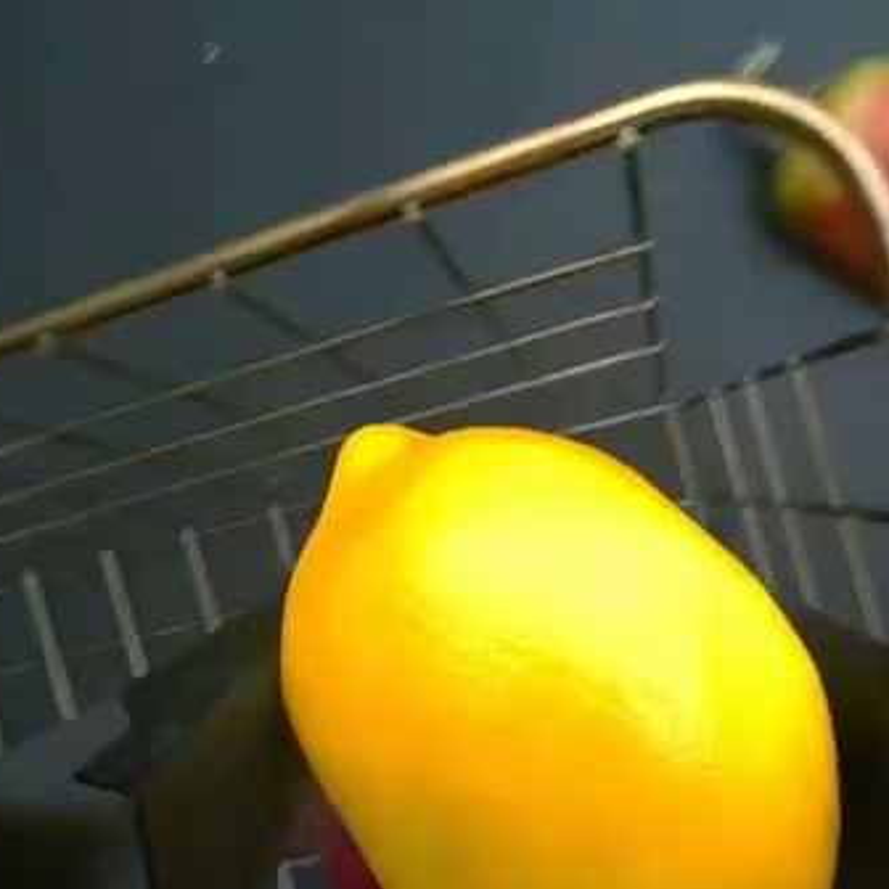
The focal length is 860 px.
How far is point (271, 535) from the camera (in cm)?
24.9
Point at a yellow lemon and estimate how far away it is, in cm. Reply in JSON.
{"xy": [559, 705], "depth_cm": 7.4}
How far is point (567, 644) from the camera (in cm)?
7.5
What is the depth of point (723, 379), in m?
0.22
